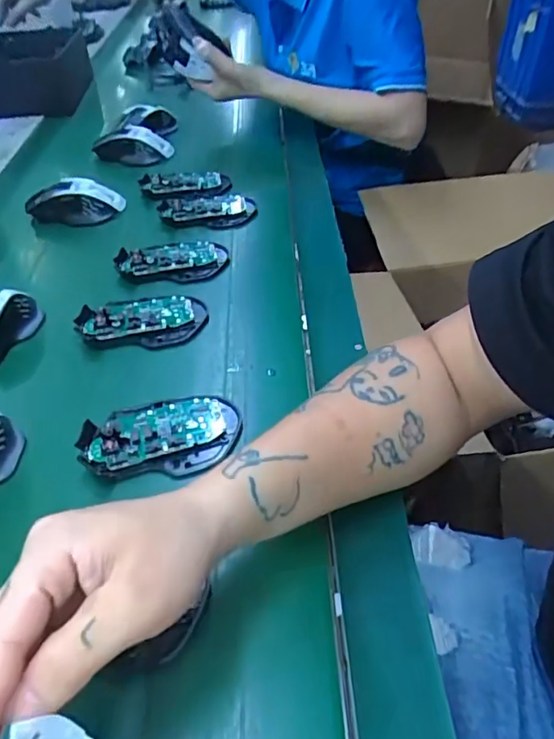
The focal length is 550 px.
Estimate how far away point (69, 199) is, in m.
0.643
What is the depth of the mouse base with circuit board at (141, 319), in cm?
51.0
